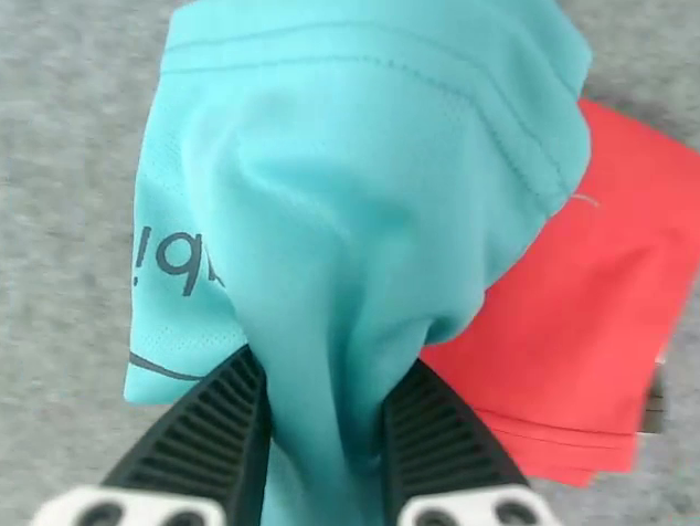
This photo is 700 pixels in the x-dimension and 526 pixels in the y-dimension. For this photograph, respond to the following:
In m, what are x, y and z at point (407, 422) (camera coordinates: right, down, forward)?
(0.011, 0.031, 0.097)

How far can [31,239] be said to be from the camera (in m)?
0.278

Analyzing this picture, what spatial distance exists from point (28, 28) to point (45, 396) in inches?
8.03

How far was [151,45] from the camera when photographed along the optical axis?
281 millimetres

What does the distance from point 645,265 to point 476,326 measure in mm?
85

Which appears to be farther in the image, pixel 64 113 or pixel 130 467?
pixel 64 113

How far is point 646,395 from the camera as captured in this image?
24.9cm

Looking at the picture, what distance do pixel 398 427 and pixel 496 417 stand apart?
0.147m

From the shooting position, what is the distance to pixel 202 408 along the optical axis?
99 millimetres

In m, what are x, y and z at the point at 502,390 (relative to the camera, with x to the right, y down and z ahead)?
(0.070, 0.058, 0.226)

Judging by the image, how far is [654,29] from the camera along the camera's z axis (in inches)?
11.67

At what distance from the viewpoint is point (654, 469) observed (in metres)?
0.294

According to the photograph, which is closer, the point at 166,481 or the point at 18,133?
the point at 166,481

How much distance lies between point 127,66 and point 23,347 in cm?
16.5

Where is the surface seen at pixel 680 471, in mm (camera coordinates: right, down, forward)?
(199, 125, 295)

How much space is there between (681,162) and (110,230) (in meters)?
0.292

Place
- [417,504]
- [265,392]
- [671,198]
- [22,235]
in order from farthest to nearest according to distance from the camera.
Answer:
1. [22,235]
2. [671,198]
3. [265,392]
4. [417,504]

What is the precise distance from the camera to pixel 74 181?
0.915 feet

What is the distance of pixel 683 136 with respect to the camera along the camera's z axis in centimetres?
29.5

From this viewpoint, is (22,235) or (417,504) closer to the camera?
(417,504)

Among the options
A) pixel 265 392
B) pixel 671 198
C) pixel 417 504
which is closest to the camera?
pixel 417 504

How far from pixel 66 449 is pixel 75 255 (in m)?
0.107

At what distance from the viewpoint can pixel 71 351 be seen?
0.916ft
